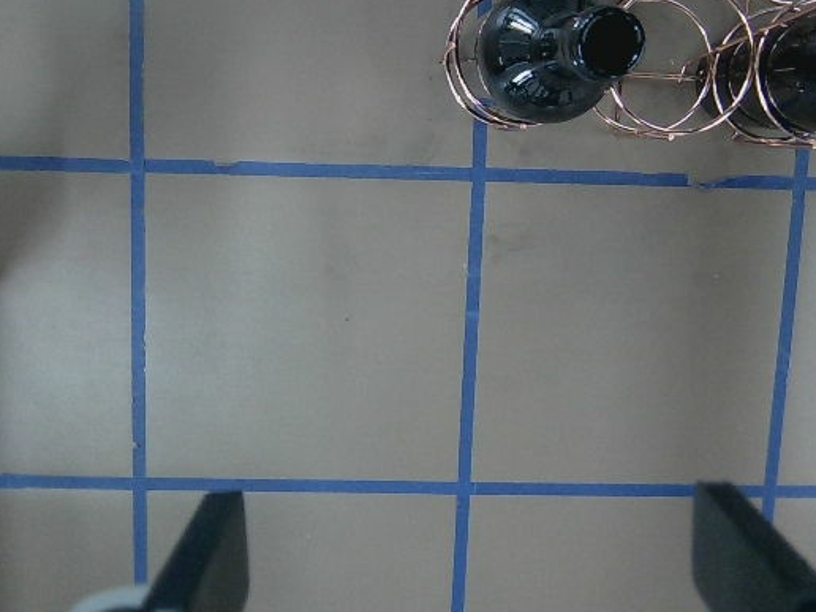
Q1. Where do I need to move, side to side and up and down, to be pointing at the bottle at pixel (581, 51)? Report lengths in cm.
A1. 5.2 cm to the right, then 11.5 cm up

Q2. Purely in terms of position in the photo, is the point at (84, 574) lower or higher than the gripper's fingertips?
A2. lower

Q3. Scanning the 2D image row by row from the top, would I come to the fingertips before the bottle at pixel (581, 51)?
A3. no

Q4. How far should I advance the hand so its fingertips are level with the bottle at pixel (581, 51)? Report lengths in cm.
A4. 12.4 cm

